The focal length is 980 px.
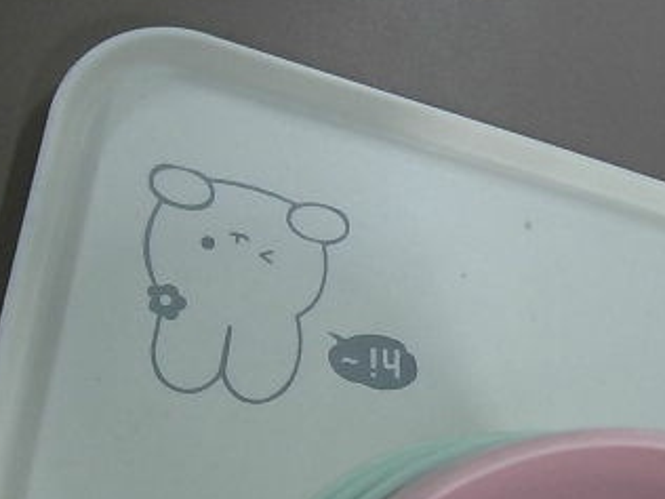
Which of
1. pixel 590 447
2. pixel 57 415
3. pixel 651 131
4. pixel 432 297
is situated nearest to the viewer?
pixel 590 447

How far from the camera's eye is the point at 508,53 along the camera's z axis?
0.33m

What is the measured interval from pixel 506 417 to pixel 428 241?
2.38 inches

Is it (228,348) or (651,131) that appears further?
(651,131)

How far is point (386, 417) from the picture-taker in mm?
287

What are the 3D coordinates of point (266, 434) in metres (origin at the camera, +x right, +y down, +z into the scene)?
(-0.019, 0.052, 0.273)

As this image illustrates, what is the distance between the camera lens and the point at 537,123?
32.9 cm

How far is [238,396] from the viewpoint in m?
0.27

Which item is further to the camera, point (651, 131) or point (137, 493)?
point (651, 131)

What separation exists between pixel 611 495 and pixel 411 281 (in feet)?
0.35

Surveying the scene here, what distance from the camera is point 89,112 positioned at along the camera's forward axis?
0.27m

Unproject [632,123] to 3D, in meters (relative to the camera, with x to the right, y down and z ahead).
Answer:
(0.106, -0.045, 0.343)

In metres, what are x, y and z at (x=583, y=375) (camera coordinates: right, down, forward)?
(0.082, 0.041, 0.313)

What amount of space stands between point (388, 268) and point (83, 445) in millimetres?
102

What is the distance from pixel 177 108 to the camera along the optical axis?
28.5cm

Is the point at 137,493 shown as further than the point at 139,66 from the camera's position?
No

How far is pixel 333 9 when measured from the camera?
0.31 meters

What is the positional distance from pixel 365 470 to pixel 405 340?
4.5 centimetres

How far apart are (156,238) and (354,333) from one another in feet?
0.21

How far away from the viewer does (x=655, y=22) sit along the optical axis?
35.7 centimetres

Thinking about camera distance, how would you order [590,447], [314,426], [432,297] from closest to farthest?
[590,447]
[314,426]
[432,297]

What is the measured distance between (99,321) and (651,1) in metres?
0.23

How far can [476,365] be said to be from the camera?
11.84 inches
